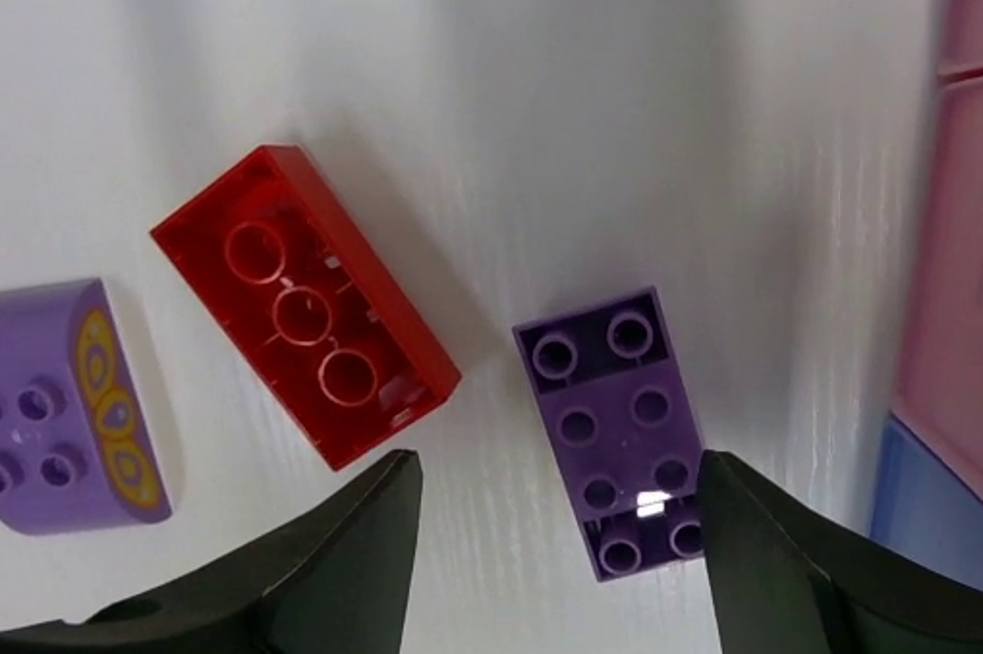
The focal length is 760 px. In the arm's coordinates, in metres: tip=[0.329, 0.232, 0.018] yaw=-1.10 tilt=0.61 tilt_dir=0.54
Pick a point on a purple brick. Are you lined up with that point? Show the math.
Purple brick: pixel (43, 408)
Spot straight below the gripper: (559, 446)
Error right in the picture ≈ -0.118 m
Error up in the picture ≈ 0.005 m
Picture right, in the arm's axes = (cos(yaw), sin(yaw)) = (cos(-1.10), sin(-1.10)) = (0.454, -0.891)
Picture up, in the arm's axes = (-sin(yaw), cos(yaw)) = (0.891, 0.454)
Move = error right · picture right + error up · picture up = -0.118 · (0.454, -0.891) + 0.005 · (0.891, 0.454) = (-0.049, 0.107) m
New position = tip + move = (0.329, 0.232) + (-0.049, 0.107) = (0.280, 0.339) m
Distance to move = √((-0.049)² + 0.107²) = 0.118 m
Lined up (within 0.02 m)? 0.118 ≥ 0.02, so no
